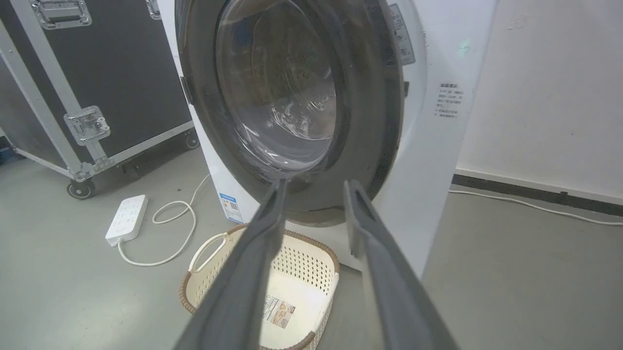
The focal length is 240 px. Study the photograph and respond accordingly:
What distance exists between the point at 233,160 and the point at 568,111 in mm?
950

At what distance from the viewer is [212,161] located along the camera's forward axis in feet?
2.23

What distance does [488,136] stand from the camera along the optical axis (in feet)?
2.59

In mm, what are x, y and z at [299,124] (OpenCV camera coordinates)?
(-24, -105, 510)

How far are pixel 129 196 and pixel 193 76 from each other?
33.12 inches

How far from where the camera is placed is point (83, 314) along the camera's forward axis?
1.931ft

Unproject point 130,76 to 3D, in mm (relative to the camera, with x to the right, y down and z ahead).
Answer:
(-763, -413, 983)

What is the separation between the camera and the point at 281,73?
475 millimetres

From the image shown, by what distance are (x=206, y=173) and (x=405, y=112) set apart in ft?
3.38

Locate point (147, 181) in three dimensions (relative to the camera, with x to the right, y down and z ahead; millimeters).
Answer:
(-791, 39, 1145)

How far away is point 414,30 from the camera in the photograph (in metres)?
0.31

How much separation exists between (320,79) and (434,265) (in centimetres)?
57.0

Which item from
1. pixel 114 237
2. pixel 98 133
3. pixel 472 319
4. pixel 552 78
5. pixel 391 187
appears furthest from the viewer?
pixel 98 133

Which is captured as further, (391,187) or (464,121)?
(391,187)

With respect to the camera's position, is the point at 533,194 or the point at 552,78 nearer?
the point at 552,78

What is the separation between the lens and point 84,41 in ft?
2.67

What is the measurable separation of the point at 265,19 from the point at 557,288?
35.36 inches

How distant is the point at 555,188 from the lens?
2.467ft

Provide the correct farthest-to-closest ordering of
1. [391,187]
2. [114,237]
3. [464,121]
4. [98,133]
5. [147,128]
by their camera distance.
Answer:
[147,128] → [98,133] → [114,237] → [391,187] → [464,121]

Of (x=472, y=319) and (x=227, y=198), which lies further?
(x=227, y=198)

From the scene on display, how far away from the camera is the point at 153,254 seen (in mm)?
748

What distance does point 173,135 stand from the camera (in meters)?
1.22

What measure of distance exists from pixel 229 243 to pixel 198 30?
47.5cm
